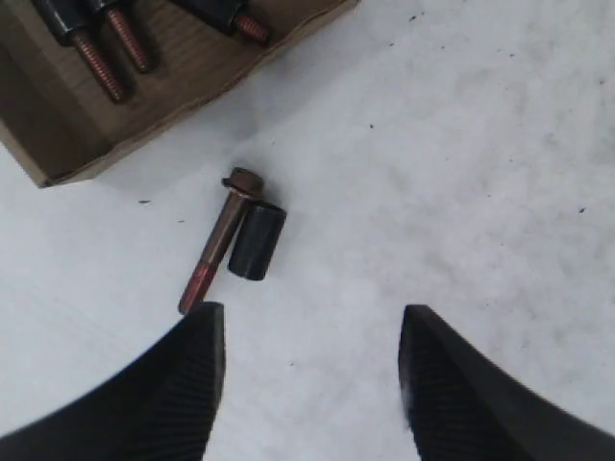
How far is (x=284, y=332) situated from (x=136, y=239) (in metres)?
0.083

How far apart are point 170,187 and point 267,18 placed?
3.44 inches

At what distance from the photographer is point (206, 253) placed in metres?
0.214

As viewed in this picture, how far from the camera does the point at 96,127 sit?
21.3 cm

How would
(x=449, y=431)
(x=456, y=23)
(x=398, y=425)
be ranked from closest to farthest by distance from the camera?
(x=449, y=431) → (x=456, y=23) → (x=398, y=425)

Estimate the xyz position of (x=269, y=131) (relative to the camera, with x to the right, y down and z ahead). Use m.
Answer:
(-0.018, -0.036, 0.217)

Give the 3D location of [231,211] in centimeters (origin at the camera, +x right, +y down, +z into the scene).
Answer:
(-3.4, 0.1, 20.9)

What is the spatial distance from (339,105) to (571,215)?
0.123 m

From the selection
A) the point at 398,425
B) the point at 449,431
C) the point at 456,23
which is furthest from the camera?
the point at 398,425

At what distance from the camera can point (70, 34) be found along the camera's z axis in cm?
19.4

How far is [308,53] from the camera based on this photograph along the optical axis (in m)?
0.213

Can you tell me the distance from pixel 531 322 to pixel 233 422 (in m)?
0.155

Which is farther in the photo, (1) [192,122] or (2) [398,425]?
(2) [398,425]

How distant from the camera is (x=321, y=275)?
0.227 m

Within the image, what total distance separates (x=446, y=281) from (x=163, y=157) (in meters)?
0.146

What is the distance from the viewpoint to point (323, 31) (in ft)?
0.696

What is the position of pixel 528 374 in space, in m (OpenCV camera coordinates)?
(0.110, 0.082, 0.239)

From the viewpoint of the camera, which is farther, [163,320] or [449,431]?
[163,320]

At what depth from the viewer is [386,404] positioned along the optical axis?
238 millimetres

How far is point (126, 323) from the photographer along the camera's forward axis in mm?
227

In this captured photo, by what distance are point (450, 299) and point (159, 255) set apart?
14.1 centimetres

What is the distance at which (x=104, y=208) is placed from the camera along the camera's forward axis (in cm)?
21.9
